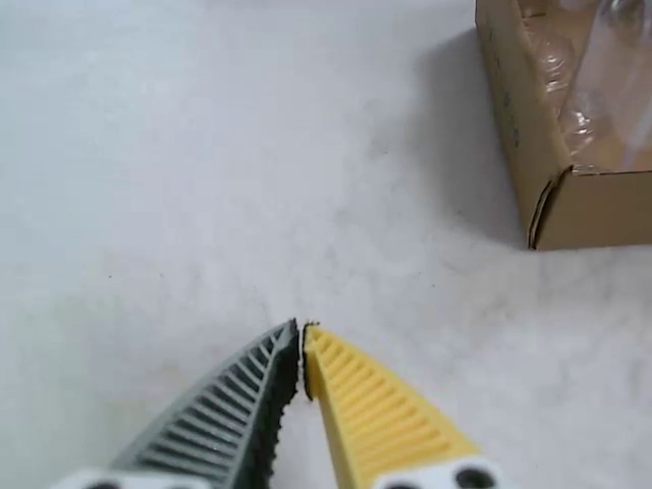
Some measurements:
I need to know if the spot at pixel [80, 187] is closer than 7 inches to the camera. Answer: No.
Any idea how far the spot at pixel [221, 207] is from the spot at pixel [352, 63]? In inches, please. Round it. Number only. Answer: 5
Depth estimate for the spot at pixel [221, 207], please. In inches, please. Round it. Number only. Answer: 10
